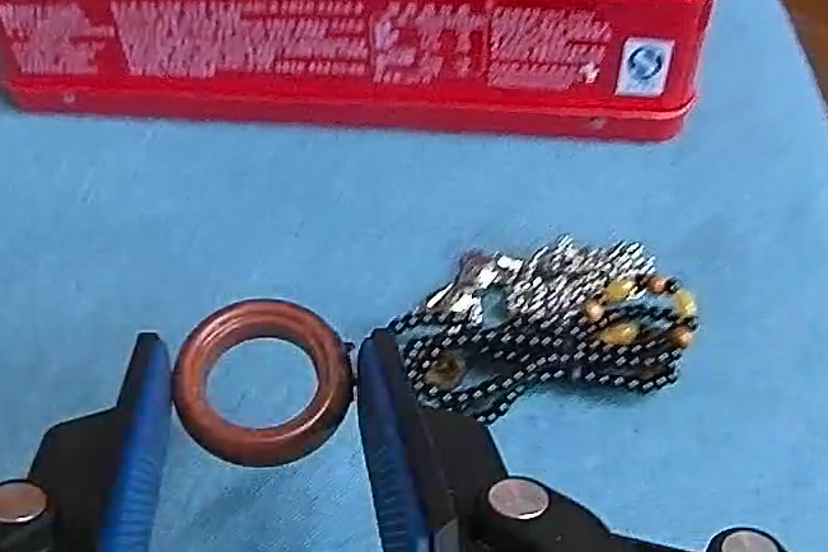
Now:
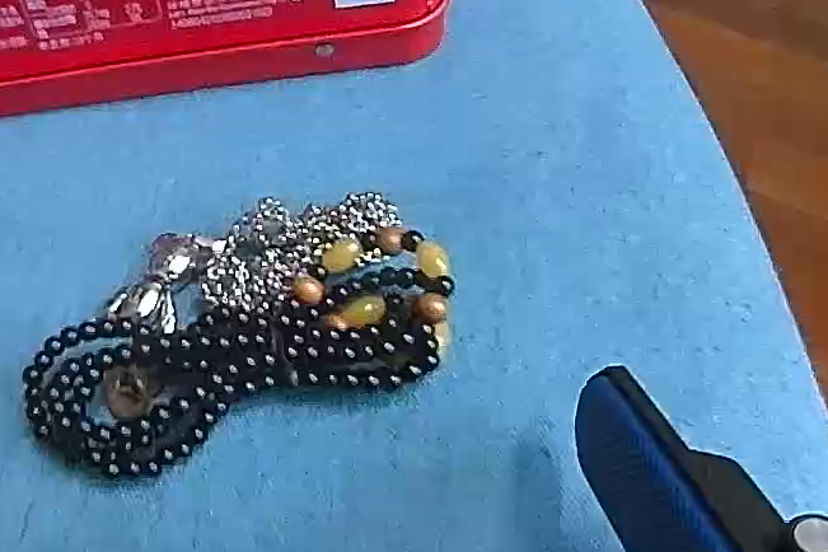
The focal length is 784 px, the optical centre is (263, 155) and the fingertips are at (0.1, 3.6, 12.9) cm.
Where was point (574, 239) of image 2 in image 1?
[771, 302]
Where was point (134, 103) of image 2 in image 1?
[439, 135]
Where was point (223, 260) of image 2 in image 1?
[524, 278]
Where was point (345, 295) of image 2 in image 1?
[615, 319]
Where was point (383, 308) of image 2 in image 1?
[638, 332]
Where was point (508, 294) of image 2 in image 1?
[723, 334]
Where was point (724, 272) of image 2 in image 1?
out of view
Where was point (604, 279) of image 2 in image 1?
[788, 335]
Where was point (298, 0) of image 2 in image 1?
[590, 81]
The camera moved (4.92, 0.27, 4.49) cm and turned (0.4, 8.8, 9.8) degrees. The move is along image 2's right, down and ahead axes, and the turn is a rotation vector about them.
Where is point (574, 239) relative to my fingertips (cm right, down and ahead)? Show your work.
Same point in image 1: (771, 302)
Lens distortion: too large to triangulate
Depth ≈ 15.1 cm
Right of the camera ≈ 6.4 cm
Down from the camera ≈ 1.7 cm
From the fingertips = (right, down, depth) - fingertips = (6.4, 1.7, 15.1) - (0.1, 3.6, 12.9) = (6.3, -1.9, 2.2) cm
Between the fingers? no
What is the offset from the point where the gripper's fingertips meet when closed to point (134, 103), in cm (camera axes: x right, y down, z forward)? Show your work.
Same point in image 1: (439, 135)
Lens distortion: small
Corrected for the turn = (439, 135) rotated by (-0.4, -8.8, -9.8) degrees = (311, 122)
Parallax in x = 311 - 134 = 177 px
Pixels from centre = 311 - 263 = 48 px
Depth = (focal length · move right - pixels from centre · move ahead) / parallax = (784 · 4.92 - 48 · 4.49) / 177 = (3857.28 - 215.52) / 177 = 3641.76 / 177 = 20.6 cm
Right of the camera = (x - centre x) · depth / focal length = (134 - 263) · 20.6 / 784 = -3.4 cm
Down from the camera = (y - centre y) · depth / focal length = (103 - 155) · 20.6 / 784 = -1.4 cm
From the fingertips = (right, down, depth) - fingertips = (-3.4, -1.4, 20.6) - (0.1, 3.6, 12.9) = (-3.5, -5.0, 7.7) cm
Between the fingers? no
